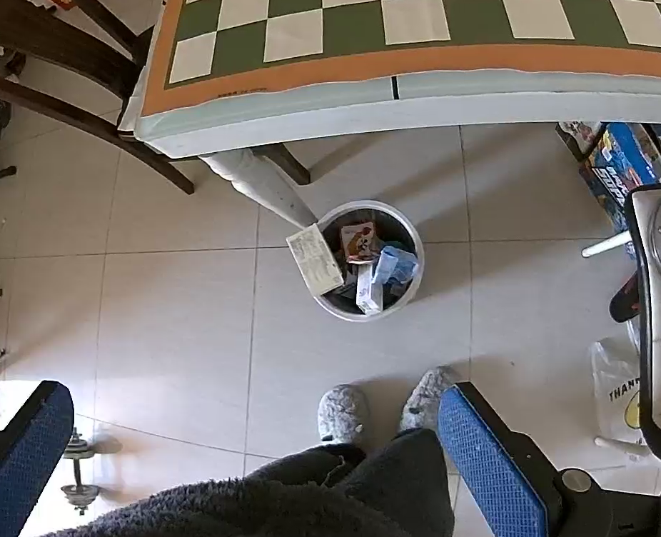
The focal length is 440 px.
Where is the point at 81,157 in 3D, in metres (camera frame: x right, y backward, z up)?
(-0.979, -1.517, 0.450)

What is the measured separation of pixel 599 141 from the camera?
862 millimetres

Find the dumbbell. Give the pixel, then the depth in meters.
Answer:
(81, 493), 1.188 meters

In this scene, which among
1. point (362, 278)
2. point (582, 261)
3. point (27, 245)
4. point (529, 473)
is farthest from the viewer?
point (27, 245)

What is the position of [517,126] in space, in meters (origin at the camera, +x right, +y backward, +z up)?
(0.534, -1.110, 0.384)

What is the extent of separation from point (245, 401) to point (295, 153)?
72.8 cm

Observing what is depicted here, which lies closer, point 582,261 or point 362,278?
point 362,278

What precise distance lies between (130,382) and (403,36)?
1.266 metres

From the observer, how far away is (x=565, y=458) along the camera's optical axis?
0.936 m

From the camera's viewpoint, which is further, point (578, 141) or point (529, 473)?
point (578, 141)

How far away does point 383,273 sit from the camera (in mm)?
840

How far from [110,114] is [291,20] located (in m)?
1.373

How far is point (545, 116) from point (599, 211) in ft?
2.402

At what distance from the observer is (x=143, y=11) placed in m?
1.599

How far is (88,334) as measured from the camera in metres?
1.355

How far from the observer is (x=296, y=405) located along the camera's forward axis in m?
1.132

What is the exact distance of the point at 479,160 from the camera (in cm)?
112.5

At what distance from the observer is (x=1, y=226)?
160.6 centimetres
